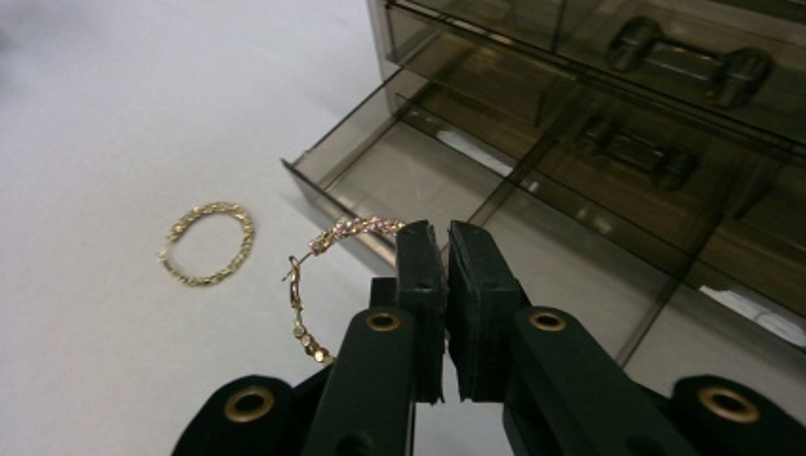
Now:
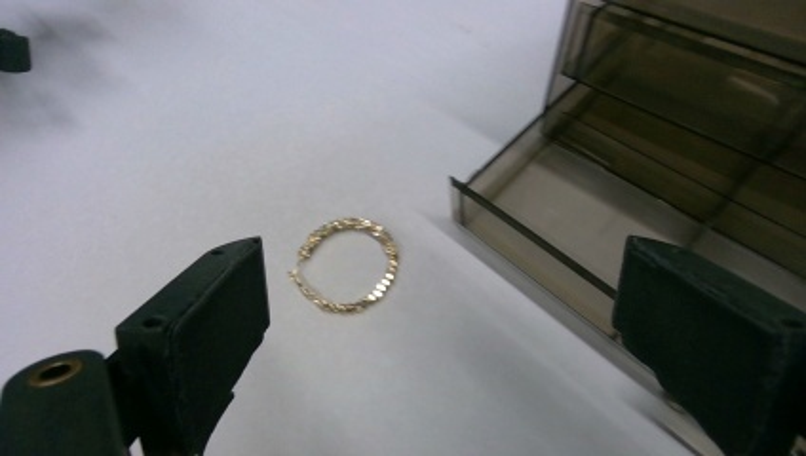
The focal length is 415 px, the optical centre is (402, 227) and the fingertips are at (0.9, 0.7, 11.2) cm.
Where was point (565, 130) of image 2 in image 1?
[410, 109]
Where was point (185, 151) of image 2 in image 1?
[78, 151]
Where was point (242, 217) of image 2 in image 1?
[123, 209]
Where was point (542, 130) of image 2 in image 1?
[390, 111]
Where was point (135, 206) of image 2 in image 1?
[28, 205]
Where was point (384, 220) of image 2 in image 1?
[246, 202]
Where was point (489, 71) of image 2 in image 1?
[359, 59]
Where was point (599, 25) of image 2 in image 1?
[402, 19]
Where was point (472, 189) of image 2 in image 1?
[299, 169]
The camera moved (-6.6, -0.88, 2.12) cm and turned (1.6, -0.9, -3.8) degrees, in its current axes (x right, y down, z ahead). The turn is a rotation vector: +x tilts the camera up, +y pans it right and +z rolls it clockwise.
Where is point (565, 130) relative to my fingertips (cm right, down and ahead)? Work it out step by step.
Match in image 1: (410, 109)
Lens distortion: small
Corrected for the turn = (410, 109) rotated by (-1.6, 0.9, 3.8) degrees = (424, 122)
Parallax in x = 424 - 565 = -141 px
Pixels from centre = 424 - 402 = 22 px
Depth = (focal length × move right - pixels from centre × move ahead) / parallax = (415 × (-6.6) - 22 × 2.12) / (-141) = (-2739 - 46.64) / (-141) = -2785.64 / (-141) = 19.8 cm
Right of the camera = (x - centre x) × depth / focal length = (565 - 402) × 19.8 / 415 = 7.8 cm
Down from the camera = (y - centre y) × depth / focal length = (130 - 227) × 19.8 / 415 = -4.6 cm
Offset = (right, down, depth) - fingertips = (7.8, -4.6, 19.8) - (0.9, 0.7, 11.2) = (6.9, -5.3, 8.6) cm
Is that point where the fingertips would close? no
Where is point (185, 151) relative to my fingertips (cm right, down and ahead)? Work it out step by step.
Match in image 1: (78, 151)
Lens distortion: small
Corrected for the turn = (78, 151) rotated by (-1.6, 0.9, 3.8) degrees = (95, 143)
Parallax in x = 95 - 185 = -90 px
Pixels from centre = 95 - 402 = -307 px
Depth = (focal length × move right - pixels from centre × move ahead) / parallax = (415 × (-6.6) - (-307) × 2.12) / (-90) = (-2739 - (-650.84)) / (-90) = -2088.16 / (-90) = 23.2 cm
Right of the camera = (x - centre x) × depth / focal length = (185 - 402) × 23.2 / 415 = -12.1 cm
Down from the camera = (y - centre y) × depth / focal length = (151 - 227) × 23.2 / 415 = -4.2 cm
Offset = (right, down, depth) - fingertips = (-12.1, -4.2, 23.2) - (0.9, 0.7, 11.2) = (-13.0, -4.9, 12.0) cm
Is that point where the fingertips would close? no
